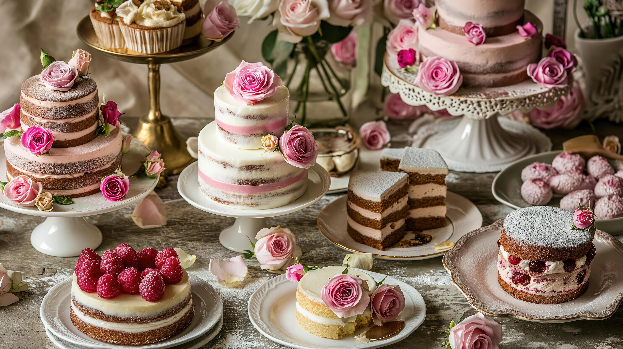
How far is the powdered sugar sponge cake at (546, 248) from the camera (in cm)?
161.8
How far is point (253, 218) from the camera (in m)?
1.746
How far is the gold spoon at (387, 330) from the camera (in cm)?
158.6
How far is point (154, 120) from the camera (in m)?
1.935
